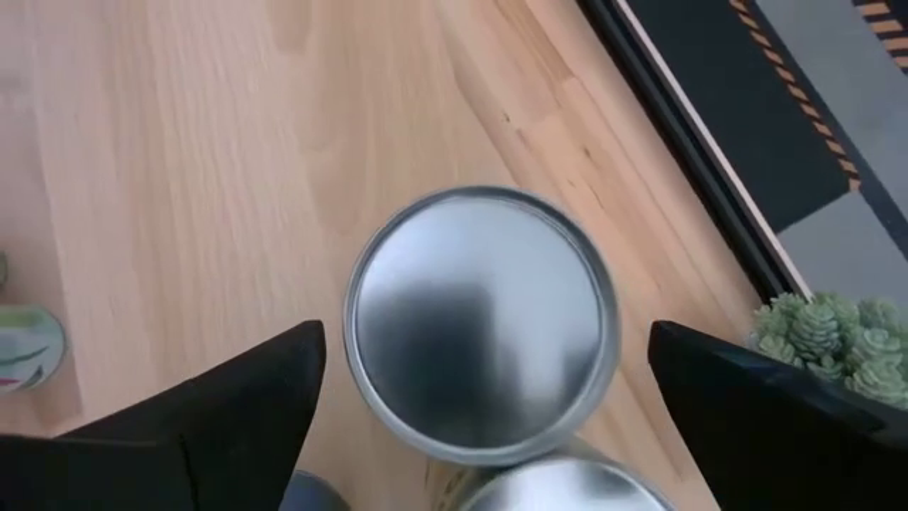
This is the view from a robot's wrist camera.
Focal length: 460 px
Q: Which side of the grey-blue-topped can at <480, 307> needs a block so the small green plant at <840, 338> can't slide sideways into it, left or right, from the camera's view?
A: right
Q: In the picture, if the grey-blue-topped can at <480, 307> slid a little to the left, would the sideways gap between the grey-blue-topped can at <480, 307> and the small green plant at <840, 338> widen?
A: yes
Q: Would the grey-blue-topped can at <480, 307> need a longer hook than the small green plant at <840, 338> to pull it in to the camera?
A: no
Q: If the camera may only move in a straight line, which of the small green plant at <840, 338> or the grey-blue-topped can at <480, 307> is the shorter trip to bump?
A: the grey-blue-topped can
